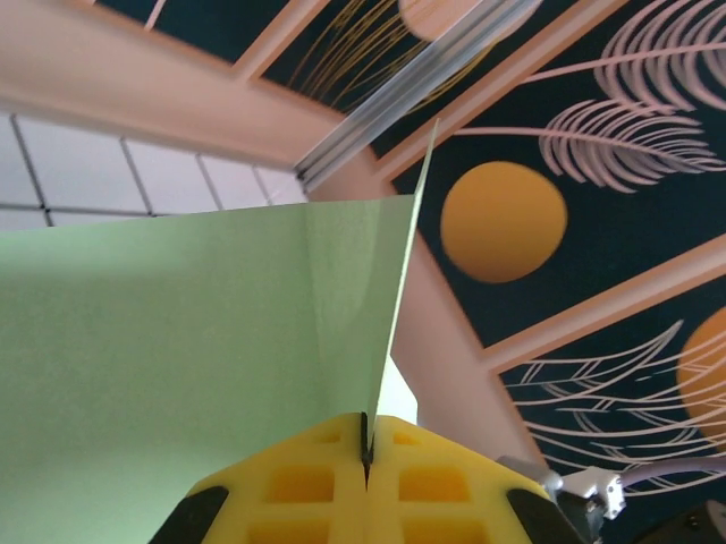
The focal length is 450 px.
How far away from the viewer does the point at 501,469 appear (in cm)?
6.8

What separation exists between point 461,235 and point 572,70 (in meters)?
0.270

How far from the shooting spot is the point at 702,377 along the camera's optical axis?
1.798ft

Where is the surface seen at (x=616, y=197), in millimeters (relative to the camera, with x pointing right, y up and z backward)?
(338, 102, -589)

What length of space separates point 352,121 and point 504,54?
24.9 cm

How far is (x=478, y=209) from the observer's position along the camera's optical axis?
0.679 m

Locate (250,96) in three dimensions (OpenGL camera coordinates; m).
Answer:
(-0.142, 0.228, -0.573)

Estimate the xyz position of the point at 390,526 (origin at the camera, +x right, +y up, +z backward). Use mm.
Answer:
(4, -31, -55)

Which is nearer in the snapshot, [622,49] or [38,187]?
[38,187]

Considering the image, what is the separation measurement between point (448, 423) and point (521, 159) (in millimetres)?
417

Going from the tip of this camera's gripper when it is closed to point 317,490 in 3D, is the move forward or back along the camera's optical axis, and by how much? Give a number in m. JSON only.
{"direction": "back", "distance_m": 0.022}

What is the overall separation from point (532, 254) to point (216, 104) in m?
0.473

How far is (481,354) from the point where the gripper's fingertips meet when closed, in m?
0.623

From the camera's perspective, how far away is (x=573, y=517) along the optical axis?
0.759 ft

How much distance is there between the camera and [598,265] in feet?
1.976

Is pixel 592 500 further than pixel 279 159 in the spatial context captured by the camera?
No

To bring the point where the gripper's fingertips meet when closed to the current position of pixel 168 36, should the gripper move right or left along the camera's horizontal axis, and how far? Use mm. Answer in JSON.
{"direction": "left", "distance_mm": 191}

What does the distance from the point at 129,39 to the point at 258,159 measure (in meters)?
0.265

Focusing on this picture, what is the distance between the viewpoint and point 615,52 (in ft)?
1.909

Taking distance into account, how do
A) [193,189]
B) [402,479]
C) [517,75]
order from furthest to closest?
[517,75] → [193,189] → [402,479]

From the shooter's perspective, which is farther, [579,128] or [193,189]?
[579,128]

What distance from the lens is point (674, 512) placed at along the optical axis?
56.7 centimetres

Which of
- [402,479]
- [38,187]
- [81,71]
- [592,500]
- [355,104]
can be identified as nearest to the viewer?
[402,479]

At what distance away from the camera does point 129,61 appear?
0.440 m

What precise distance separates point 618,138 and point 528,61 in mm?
168

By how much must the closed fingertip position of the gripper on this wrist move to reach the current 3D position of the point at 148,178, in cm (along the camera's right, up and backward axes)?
(-23.1, 13.8, -38.7)

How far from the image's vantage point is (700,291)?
54.7 centimetres
